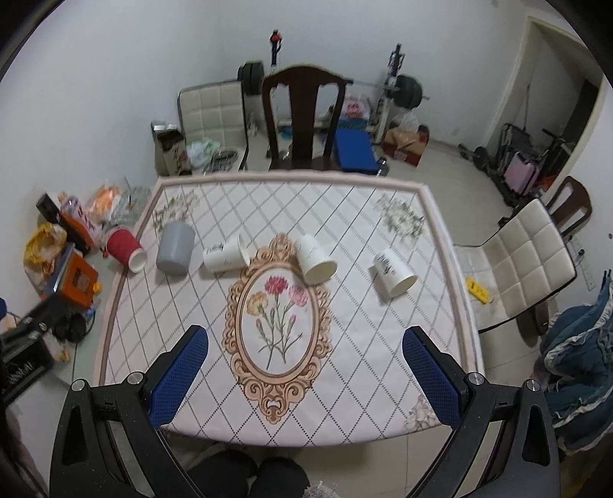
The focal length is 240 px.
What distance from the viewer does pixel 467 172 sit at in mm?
2049

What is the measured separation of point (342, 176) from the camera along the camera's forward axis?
2.237ft

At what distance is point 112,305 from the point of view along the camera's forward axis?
443mm

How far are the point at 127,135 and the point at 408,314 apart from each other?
3.928 feet

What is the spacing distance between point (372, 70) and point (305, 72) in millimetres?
1257

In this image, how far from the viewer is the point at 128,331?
1.368ft

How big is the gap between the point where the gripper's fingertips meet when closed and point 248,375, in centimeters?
34.0

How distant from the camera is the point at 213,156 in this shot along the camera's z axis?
1173 mm

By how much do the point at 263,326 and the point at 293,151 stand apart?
1.042m

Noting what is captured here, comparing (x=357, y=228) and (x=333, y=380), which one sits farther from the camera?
(x=357, y=228)

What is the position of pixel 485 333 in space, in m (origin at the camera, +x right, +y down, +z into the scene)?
(1.098, 0.441, 1.081)

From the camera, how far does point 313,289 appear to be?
49.6cm

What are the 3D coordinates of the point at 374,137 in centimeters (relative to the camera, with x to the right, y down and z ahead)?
(66.1, -117.2, 196.8)

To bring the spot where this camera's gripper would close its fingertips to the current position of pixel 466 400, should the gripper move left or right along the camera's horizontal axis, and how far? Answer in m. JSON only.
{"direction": "right", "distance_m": 0.055}

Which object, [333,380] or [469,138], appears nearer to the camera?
[333,380]

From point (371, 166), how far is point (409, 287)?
4.390ft

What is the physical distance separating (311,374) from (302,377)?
0.69 inches

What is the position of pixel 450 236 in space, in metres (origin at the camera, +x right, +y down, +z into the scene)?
(1.093, -0.186, 1.526)

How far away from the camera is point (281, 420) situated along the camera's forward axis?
14.06 inches

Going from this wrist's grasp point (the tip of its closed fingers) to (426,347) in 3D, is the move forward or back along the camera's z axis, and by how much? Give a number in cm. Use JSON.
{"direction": "back", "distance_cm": 4.1}

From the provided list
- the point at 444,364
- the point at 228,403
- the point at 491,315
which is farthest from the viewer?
the point at 491,315

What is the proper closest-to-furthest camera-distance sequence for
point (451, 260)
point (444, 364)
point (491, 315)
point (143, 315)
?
point (444, 364)
point (143, 315)
point (451, 260)
point (491, 315)

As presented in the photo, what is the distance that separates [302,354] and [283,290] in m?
0.139

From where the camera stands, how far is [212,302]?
1.542 feet

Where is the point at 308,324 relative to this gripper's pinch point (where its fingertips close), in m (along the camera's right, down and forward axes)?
(0.007, 0.088, 0.327)

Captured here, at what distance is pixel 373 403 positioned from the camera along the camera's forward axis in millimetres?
376

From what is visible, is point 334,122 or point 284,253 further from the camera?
point 334,122
